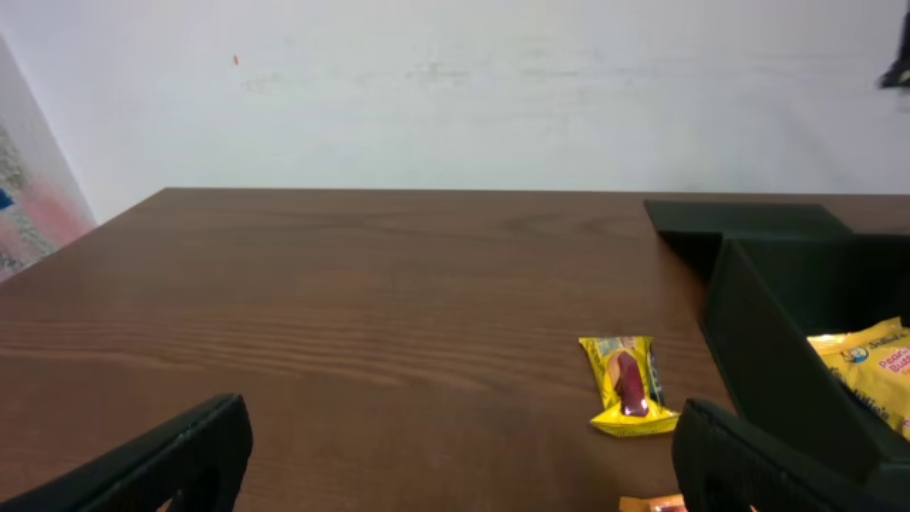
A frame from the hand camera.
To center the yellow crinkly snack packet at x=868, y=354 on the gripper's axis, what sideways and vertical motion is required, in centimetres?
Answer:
right by 25.4 cm, then down by 10.8 cm
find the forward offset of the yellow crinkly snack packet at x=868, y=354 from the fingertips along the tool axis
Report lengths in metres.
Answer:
0.158 m
